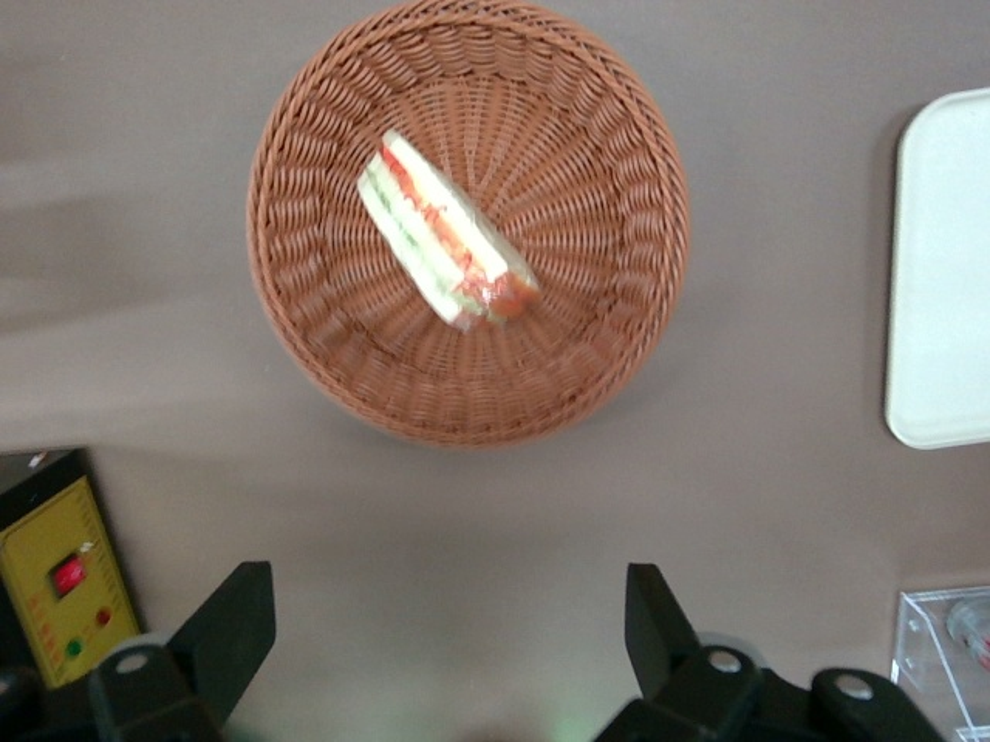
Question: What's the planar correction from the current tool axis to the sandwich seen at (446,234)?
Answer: Left: 0.7 inches, up: 4.1 inches.

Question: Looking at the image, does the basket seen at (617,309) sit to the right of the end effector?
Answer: Yes.

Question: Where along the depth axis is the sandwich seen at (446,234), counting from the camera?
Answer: Roughly 13.6 inches.

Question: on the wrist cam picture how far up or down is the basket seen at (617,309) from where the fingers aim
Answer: Up: 2.2 inches.

